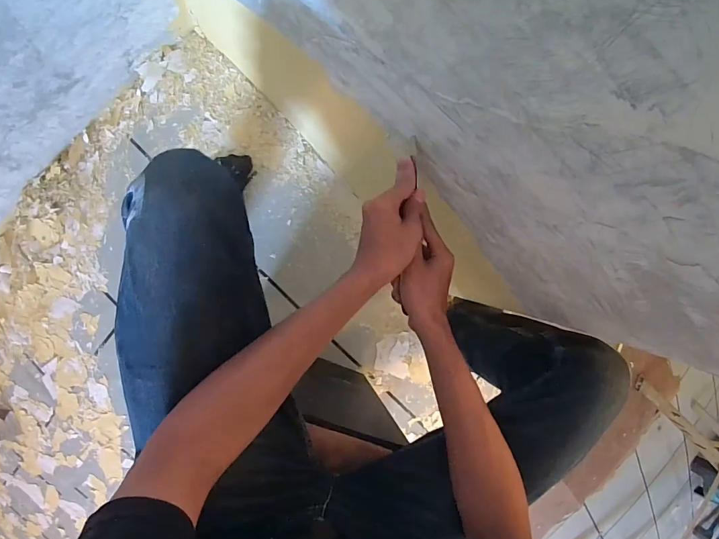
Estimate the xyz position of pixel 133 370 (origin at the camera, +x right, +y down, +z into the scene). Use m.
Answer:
(-0.202, 0.088, 0.322)

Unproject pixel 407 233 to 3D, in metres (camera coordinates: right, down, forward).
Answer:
(0.051, -0.038, 0.431)

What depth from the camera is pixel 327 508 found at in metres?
0.407

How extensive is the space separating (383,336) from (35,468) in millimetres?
993

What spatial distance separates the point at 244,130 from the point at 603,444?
1.361 m

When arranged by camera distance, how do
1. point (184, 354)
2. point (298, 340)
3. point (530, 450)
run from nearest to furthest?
point (184, 354)
point (298, 340)
point (530, 450)

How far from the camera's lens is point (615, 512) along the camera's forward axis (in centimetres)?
113.5

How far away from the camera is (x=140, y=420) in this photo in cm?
32.9

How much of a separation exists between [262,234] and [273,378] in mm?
551

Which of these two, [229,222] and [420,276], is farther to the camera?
[420,276]

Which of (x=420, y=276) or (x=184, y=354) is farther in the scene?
(x=420, y=276)

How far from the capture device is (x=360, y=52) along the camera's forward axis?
396 mm

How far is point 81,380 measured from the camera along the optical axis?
0.769 m

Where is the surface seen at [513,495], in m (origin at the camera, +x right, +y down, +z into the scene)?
(0.168, 0.233, 0.367)

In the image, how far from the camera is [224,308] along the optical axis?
0.331 metres

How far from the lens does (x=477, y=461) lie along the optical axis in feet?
1.251

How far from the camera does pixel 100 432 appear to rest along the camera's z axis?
790 millimetres

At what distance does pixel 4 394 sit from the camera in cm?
71.8

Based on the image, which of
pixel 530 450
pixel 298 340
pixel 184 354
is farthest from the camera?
pixel 530 450

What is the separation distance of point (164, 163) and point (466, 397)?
14.73 inches

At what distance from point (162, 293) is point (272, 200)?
0.569 m

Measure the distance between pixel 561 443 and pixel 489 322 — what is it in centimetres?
30.4
